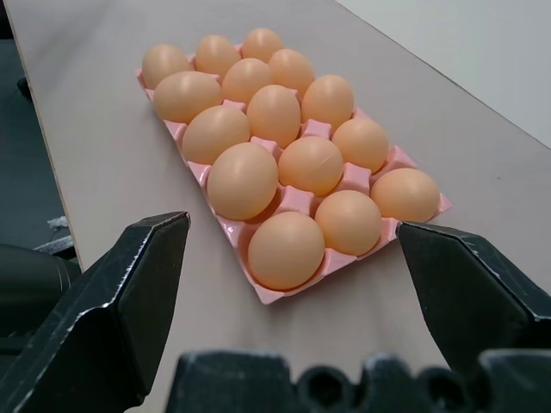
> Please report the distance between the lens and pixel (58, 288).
Estimated at 43 cm.
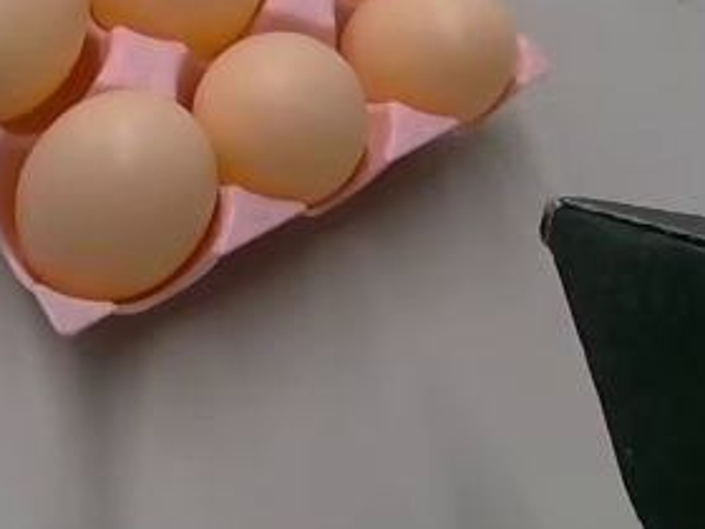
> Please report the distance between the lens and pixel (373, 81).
Estimated at 23 cm.
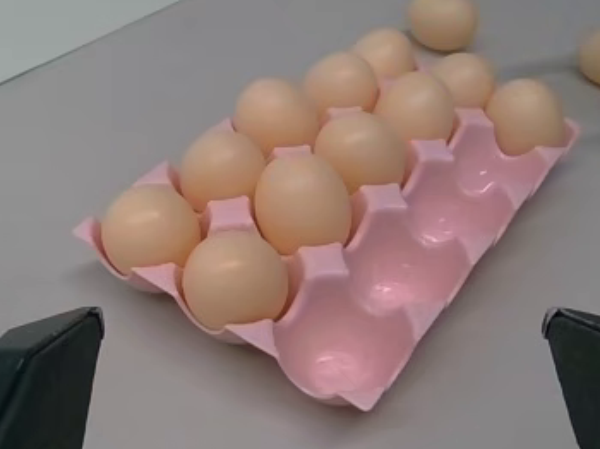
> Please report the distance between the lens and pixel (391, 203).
Estimated at 27 cm.
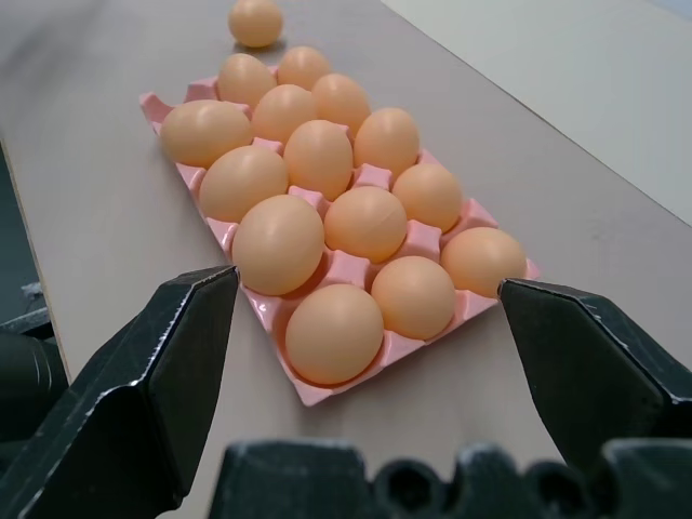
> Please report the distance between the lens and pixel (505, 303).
Estimated at 10 cm.
